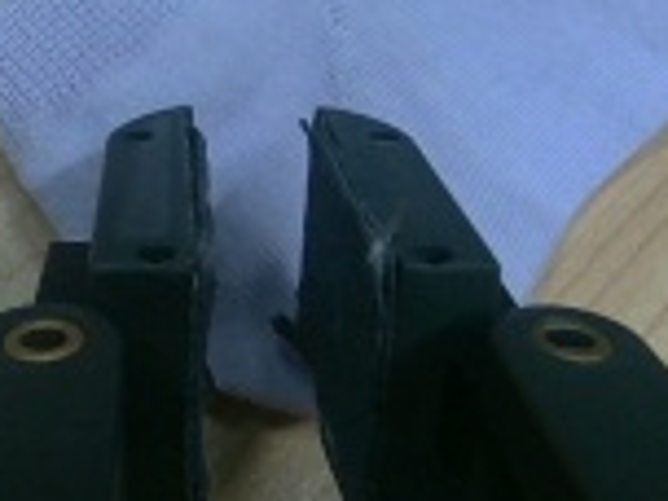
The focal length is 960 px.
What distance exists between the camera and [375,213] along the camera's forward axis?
0.079 meters

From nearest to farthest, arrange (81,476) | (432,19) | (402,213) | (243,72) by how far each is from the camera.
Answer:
(81,476) → (402,213) → (243,72) → (432,19)

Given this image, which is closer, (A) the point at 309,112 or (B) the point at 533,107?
(A) the point at 309,112

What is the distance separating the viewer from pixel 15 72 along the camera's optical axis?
10.0 centimetres

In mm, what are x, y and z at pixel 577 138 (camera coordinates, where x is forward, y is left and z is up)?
(136, -32, 15)

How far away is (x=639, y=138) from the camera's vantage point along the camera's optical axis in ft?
0.456

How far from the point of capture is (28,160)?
0.330 feet

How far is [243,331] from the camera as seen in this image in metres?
0.098

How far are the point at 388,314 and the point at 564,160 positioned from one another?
6.7 centimetres

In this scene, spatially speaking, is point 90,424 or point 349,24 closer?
point 90,424

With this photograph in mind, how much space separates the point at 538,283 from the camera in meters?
0.118

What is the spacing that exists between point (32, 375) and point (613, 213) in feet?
0.302

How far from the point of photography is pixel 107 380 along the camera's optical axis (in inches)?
2.50

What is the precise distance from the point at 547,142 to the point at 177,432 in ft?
0.249

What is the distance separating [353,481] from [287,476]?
0.028 m

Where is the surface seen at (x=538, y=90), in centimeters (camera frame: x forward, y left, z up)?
(13.7, -2.7, 2.2)

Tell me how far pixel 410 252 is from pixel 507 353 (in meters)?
0.010

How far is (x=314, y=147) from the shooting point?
0.089 meters

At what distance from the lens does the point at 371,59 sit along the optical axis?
119 mm

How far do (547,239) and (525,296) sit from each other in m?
0.012

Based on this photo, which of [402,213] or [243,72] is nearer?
[402,213]

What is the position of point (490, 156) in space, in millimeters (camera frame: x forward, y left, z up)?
(119, -18, 12)

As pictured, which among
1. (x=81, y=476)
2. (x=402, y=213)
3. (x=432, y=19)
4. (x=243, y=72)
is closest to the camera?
(x=81, y=476)
